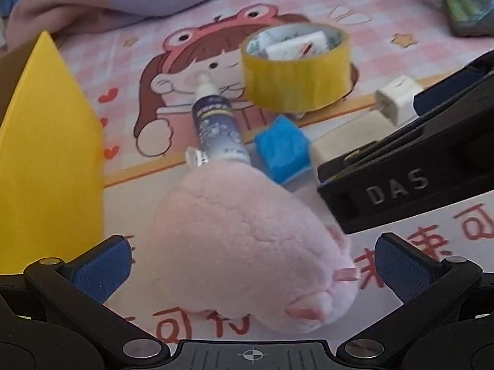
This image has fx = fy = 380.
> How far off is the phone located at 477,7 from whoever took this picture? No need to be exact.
32 cm or so.
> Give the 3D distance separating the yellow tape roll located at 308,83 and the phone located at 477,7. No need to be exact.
~22 cm
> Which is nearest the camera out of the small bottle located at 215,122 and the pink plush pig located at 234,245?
The pink plush pig.
